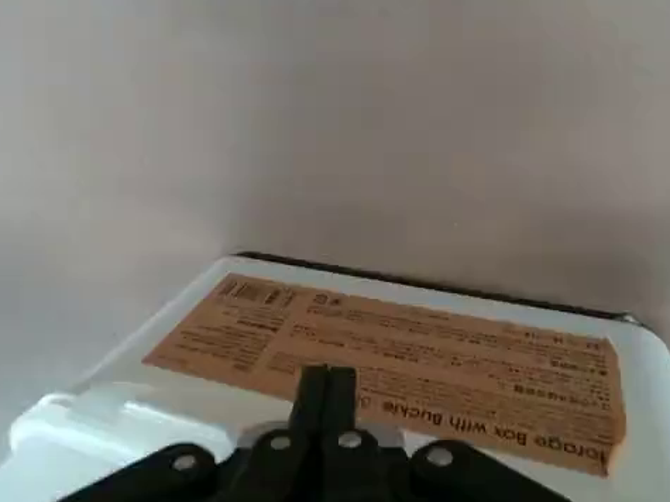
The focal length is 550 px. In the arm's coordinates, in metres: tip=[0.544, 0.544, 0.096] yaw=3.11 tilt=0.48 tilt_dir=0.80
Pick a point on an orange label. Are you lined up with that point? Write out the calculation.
Orange label: at (402, 350)
Where the gripper would land: (412, 241)
Gap right in the image ≈ 0.010 m
Gap up in the image ≈ -0.014 m
Image right, in the arm's axes = (cos(yaw), sin(yaw)) = (cos(3.11), sin(3.11)) = (-1.000, 0.032)
Image up, in the arm's axes = (-sin(yaw), cos(yaw)) = (-0.032, -1.000)
Move = gap right × image right + gap up × image up = 0.010 × (-1.000, 0.032) + (-0.014) × (-0.032, -1.000) = (-0.010, 0.014) m
Target = tip + move = (0.544, 0.544) + (-0.010, 0.014) = (0.534, 0.558) m
Length of the move = √((-0.010)² + 0.014²) = 0.017 m
Lined up (within 0.02 m)? 0.017 < 0.02, so yes
